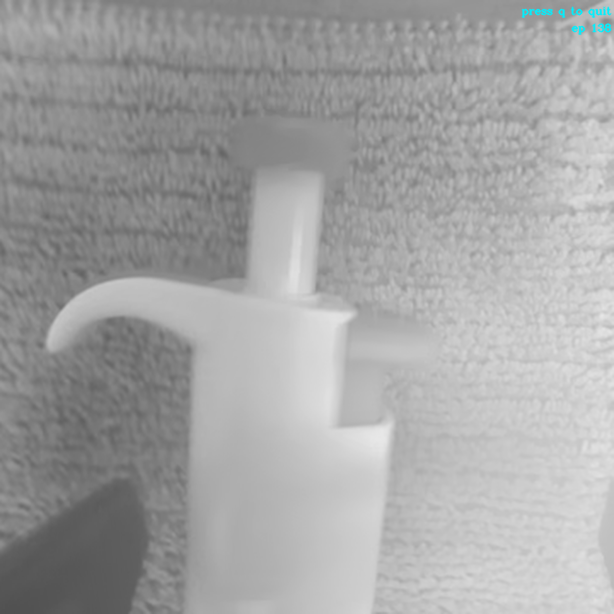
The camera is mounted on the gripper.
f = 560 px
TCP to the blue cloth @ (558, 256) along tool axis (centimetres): 2.4
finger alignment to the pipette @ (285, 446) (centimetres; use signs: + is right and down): (-1.1, -2.0)
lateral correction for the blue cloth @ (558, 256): right
